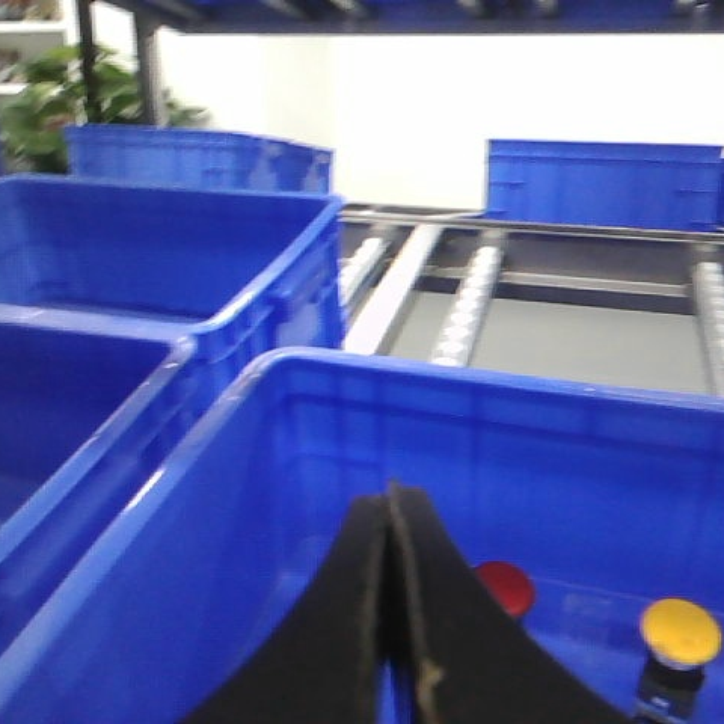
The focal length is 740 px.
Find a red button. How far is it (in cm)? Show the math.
Pixel: (510, 587)
Opposite edges: (490, 561), (529, 609)
Size in the image = √((529 - 490)² + (609 - 561)²) = 62 px
Physical size ≈ 3.5 cm
Depth = focal length · physical size / size in the image = 740 · 3.5 / 62 = 41.8 cm
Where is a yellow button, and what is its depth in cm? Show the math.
Pixel: (677, 629)
Opposite edges: (667, 659), (694, 605)
Size in the image = √((694 - 667)² + (659 - 605)²) = 60 px
Physical size ≈ 3.4 cm
Depth = focal length · physical size / size in the image = 740 · 3.4 / 60 = 41.9 cm
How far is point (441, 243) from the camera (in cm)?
113.2
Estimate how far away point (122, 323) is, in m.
0.539
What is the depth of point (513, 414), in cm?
46.2
